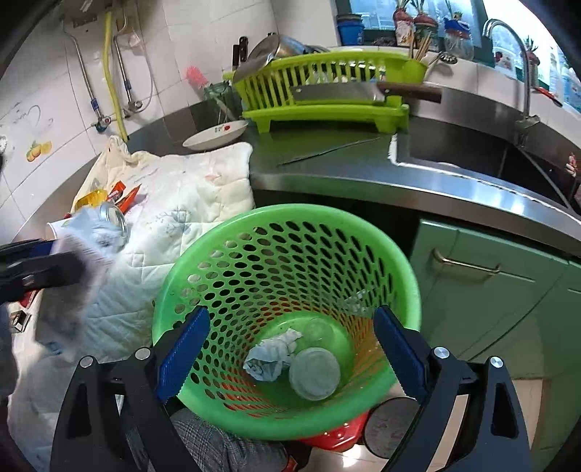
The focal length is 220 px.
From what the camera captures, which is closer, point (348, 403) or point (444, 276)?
point (348, 403)

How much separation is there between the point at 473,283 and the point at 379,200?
0.744ft

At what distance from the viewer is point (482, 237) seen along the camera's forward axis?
8.97 inches

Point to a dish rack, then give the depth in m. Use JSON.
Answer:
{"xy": [326, 111], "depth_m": 0.396}

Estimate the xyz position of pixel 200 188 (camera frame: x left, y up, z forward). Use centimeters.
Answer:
(13.9, 9.1, 32.3)

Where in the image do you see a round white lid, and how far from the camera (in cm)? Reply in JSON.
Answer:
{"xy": [313, 374], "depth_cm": 32.3}

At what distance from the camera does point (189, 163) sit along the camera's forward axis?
0.410 meters

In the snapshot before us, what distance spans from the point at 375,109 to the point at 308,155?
17.6 cm

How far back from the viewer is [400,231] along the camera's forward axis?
0.998 ft

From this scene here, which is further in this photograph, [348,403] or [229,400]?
[229,400]

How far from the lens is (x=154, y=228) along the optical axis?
26.7 cm

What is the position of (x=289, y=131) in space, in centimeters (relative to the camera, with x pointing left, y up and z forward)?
(0.1, 27.0, 47.3)

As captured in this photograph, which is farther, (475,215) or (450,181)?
(450,181)

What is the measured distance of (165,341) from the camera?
0.077m

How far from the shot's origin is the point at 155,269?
0.268m

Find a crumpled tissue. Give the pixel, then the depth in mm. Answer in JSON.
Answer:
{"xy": [272, 356], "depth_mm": 335}

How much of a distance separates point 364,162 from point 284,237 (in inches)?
6.47

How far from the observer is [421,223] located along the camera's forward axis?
26.7 cm

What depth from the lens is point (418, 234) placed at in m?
0.279

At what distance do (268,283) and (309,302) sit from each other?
0.089 metres
